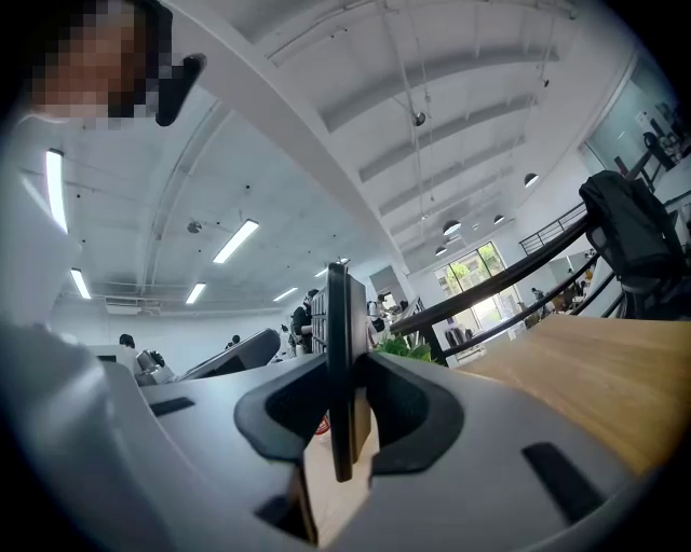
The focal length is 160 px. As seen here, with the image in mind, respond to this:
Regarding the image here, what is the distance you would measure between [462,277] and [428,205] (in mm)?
3212

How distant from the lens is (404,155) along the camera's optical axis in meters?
2.914

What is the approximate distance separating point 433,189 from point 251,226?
4.741 m

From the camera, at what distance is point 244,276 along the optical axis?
16.145ft

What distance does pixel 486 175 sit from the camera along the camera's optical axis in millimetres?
4120

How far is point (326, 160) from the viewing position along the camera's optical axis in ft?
3.321

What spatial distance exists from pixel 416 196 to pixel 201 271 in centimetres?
640.7

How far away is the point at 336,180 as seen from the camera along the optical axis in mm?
1222

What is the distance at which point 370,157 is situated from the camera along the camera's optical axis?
9.546ft

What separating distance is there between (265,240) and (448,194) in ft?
19.141

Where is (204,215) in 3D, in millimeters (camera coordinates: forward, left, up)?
(2351, 2702, 1082)

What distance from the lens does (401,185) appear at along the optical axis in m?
3.984

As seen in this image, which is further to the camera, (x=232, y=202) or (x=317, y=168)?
(x=232, y=202)

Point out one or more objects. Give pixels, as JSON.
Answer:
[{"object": "calculator", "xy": [337, 313]}]

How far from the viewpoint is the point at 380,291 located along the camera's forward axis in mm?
5729

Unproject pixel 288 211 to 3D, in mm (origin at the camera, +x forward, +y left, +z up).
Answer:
(3387, 1356, 1367)

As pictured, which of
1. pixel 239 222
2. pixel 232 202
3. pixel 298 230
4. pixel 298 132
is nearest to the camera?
pixel 298 132

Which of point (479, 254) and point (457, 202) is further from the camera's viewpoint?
point (479, 254)
